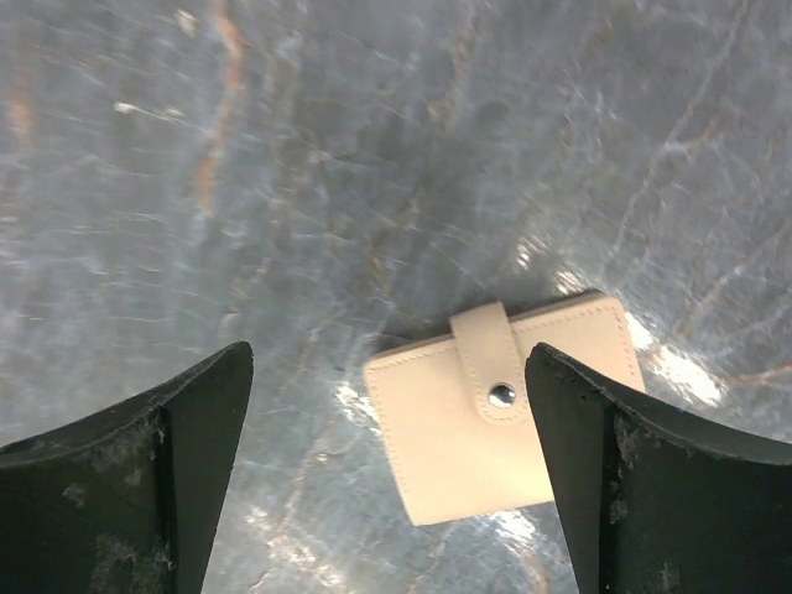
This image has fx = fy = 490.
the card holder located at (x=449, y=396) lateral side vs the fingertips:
right
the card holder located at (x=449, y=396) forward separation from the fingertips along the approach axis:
0.01 meters
